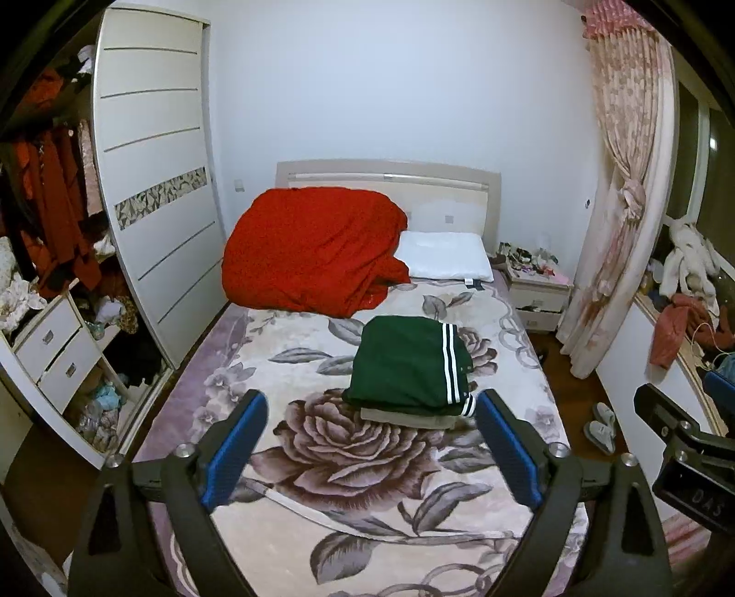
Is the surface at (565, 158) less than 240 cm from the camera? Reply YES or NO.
YES

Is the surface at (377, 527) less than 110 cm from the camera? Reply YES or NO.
YES

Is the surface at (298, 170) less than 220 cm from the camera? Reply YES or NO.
YES

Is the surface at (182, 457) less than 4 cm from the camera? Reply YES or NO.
NO

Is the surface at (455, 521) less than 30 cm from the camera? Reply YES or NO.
NO

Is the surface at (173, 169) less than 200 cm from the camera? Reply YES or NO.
YES

